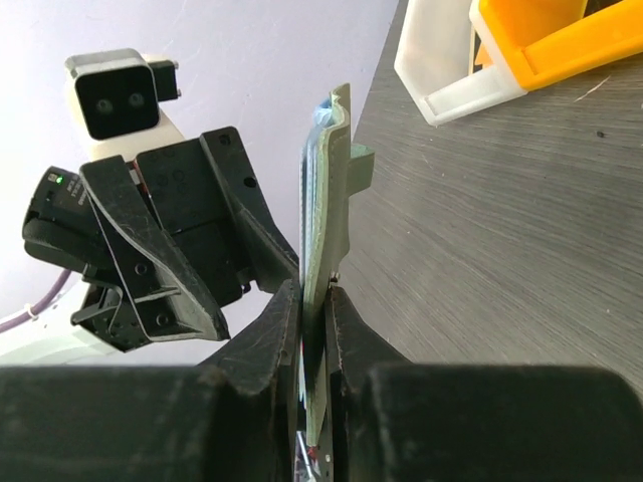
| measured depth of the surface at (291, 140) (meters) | 0.741 |
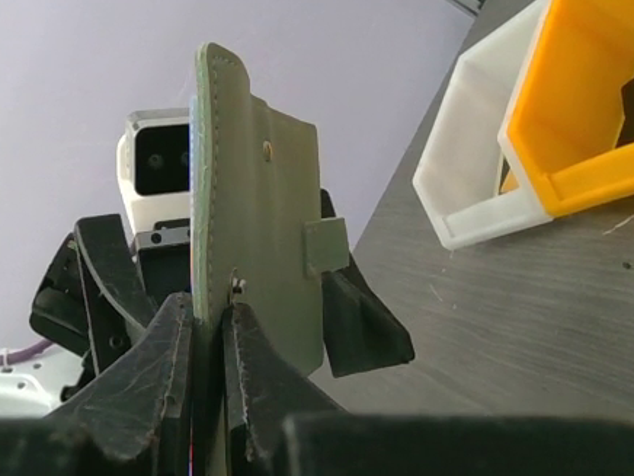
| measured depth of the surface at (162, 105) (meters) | 0.828 |
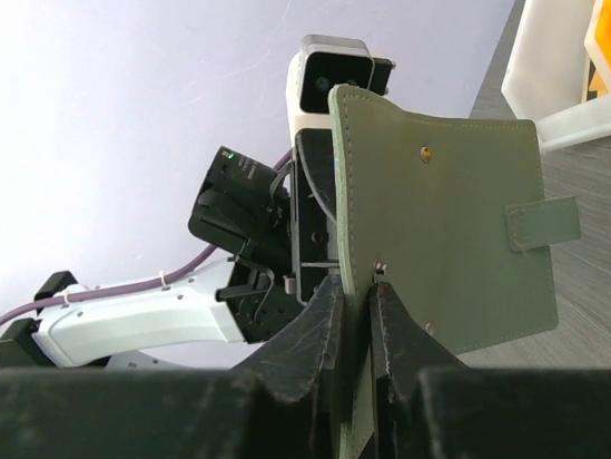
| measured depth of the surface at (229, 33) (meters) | 0.707 |
